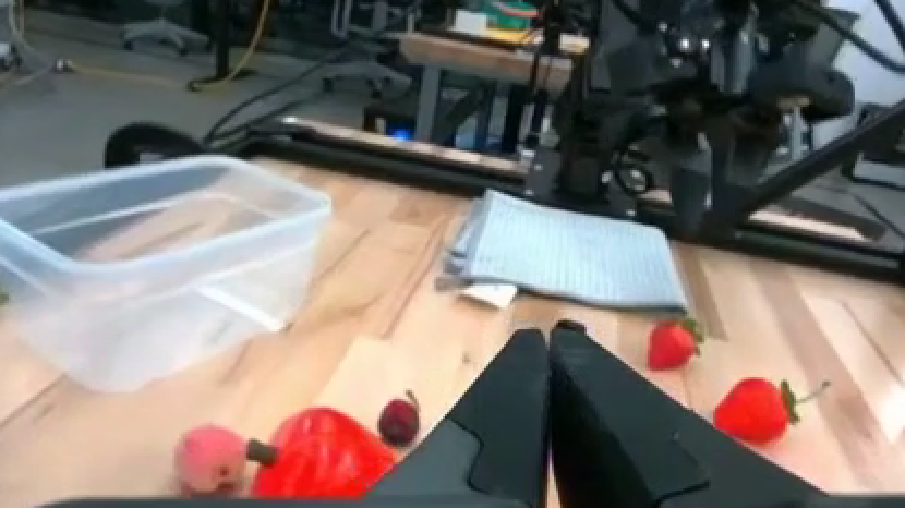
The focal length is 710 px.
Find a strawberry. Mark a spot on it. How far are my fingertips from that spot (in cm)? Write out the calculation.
Where the fingertips would meet: at (544, 361), depth ≈ 11.0 cm
Strawberry: at (755, 415), depth ≈ 42.3 cm
Forward = object depth - fingertip depth = 42.3 - 11.0 = 31.3 cm
Right of the fingertips ≈ 15.6 cm
Down from the fingertips ≈ 8.7 cm
Straight-line distance = √(forward² + right² + down²) = √(31.3² + 15.6² + 8.7²) = 36.0 cm
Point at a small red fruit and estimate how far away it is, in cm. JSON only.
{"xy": [400, 421], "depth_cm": 38.0}
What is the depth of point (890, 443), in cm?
46.7
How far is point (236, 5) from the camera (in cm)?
477.3
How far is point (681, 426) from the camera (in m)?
0.072
